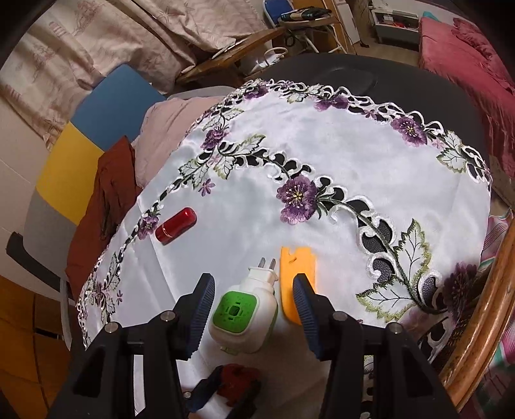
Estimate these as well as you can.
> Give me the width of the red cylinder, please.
1.2 inches or so.
